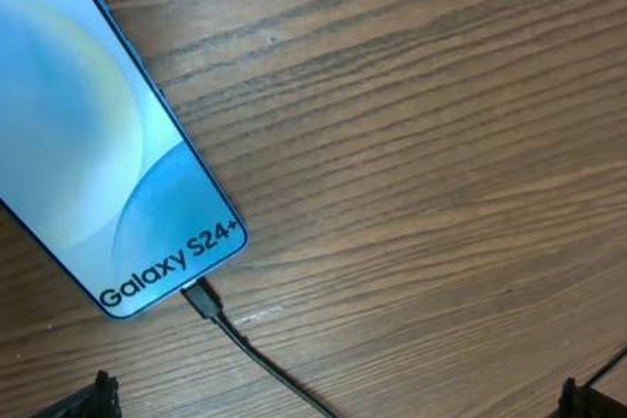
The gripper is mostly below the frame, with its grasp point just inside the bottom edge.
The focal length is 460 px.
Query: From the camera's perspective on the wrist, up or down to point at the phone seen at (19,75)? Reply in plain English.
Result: Head up to aim at the phone.
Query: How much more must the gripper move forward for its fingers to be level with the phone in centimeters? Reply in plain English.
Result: Roughly 10.2 cm.
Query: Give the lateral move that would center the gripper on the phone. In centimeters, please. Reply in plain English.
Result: That's 11.5 cm left.
